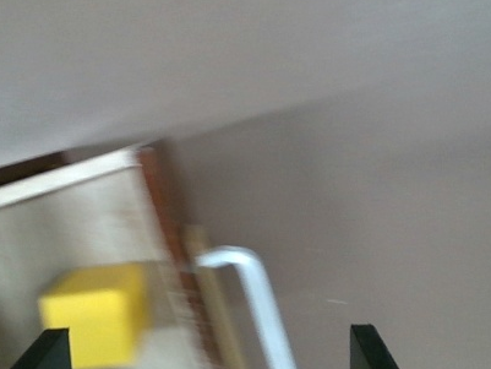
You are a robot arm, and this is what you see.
is the yellow block over 5 inches wide
no
